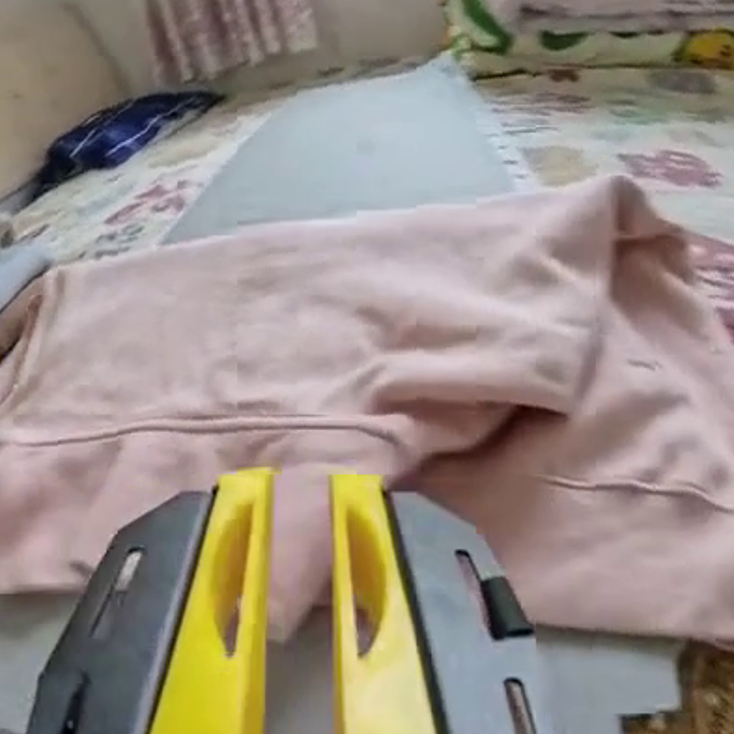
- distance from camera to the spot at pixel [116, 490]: 334 mm
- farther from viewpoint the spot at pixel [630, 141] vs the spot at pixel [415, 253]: the spot at pixel [630, 141]
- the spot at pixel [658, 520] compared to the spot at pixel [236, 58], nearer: the spot at pixel [658, 520]
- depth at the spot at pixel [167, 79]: 2334 mm
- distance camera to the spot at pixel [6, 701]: 251 mm
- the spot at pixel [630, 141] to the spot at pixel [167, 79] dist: 2236 mm
